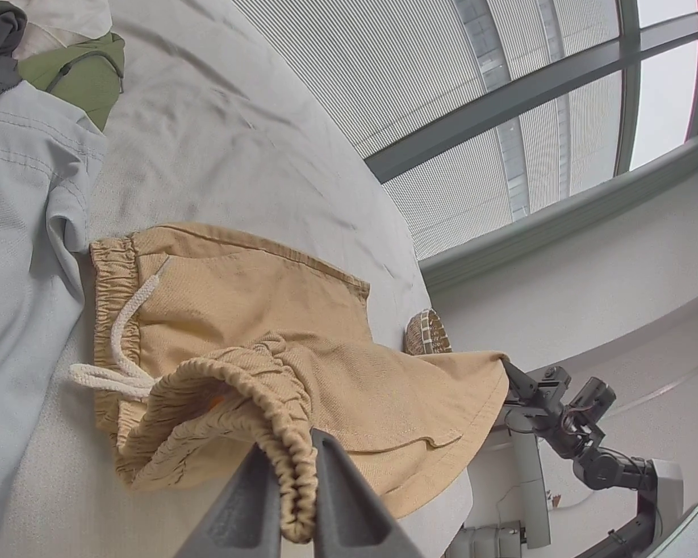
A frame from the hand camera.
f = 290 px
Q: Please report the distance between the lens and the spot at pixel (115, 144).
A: 7.7 inches or so.
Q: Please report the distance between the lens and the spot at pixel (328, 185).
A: 25.8 inches or so.
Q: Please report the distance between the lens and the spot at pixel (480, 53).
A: 42.7 inches or so.
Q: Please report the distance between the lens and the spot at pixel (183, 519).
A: 5.7 inches or so.
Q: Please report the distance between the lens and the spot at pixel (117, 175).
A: 7.5 inches or so.
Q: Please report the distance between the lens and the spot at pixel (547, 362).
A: 68.3 inches or so.
